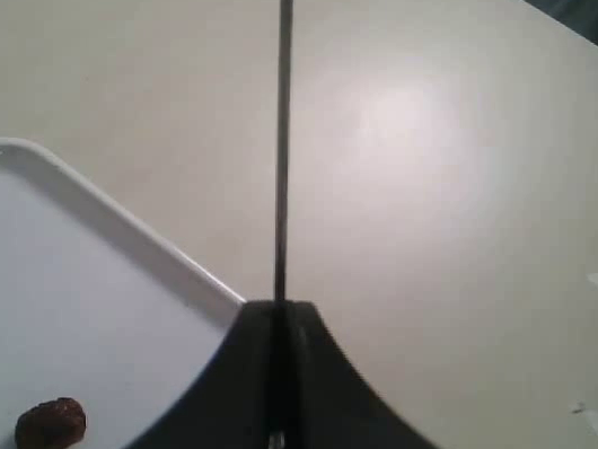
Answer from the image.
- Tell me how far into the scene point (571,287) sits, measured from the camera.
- 43.5 cm.
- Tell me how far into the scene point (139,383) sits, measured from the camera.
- 27.7 cm.
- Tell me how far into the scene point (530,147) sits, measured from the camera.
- 52.4 cm.
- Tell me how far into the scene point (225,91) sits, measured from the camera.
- 41.9 cm.
